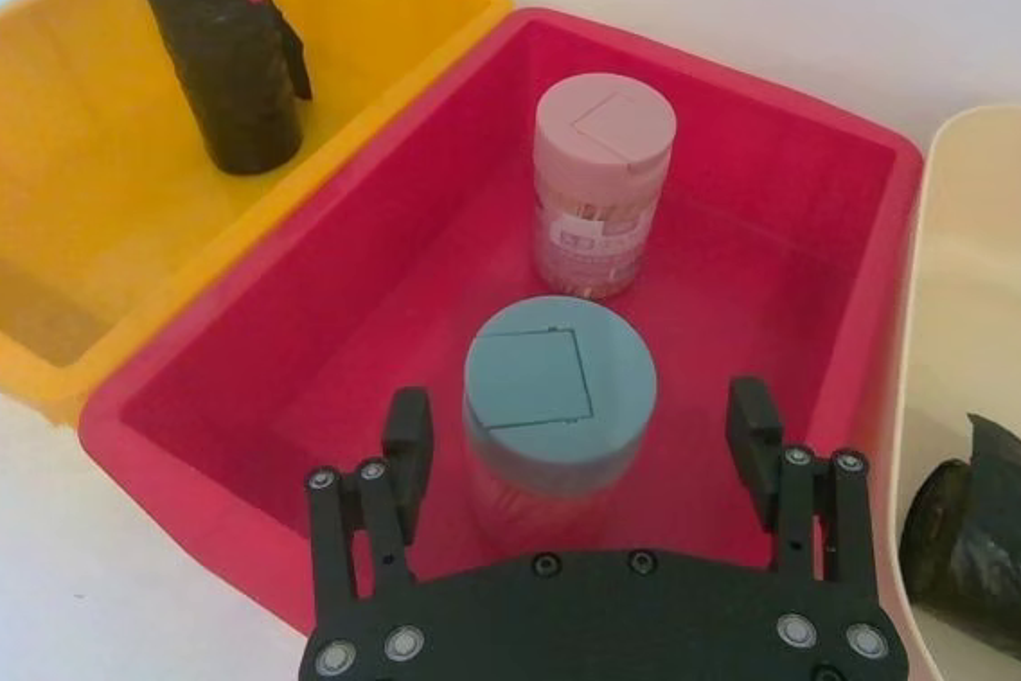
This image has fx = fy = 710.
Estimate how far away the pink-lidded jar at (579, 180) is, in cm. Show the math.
Real span: about 4.7 cm
Edges: (534, 171), (660, 198)
Span in the image = sqrt((660 - 534)^2 + (198 - 171)^2) = 129 px
Depth = focal length * real span / span in the image = 710 * 4.7 / 129 = 25.9 cm
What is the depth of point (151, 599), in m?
0.217
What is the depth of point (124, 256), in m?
0.293
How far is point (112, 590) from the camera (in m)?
0.218
